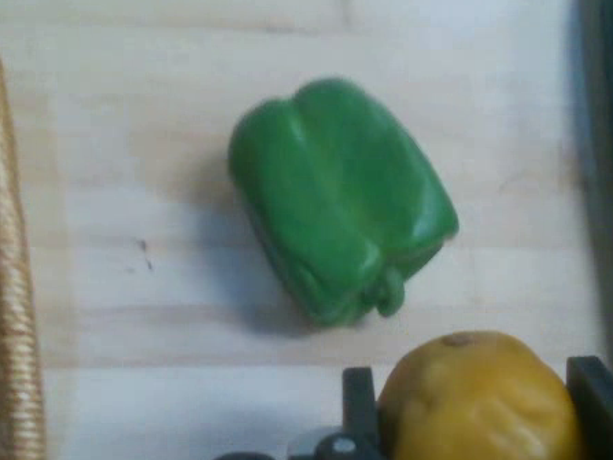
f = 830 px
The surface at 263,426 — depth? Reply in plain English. Depth: 31.1 cm.
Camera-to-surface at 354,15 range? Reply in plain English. Looks like 35.5 cm.
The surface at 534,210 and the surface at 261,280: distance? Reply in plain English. Around 11.7 cm.
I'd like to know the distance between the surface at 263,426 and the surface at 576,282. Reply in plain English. I get 14.0 cm.
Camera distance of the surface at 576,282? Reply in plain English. It's roughly 33.8 cm from the lens.
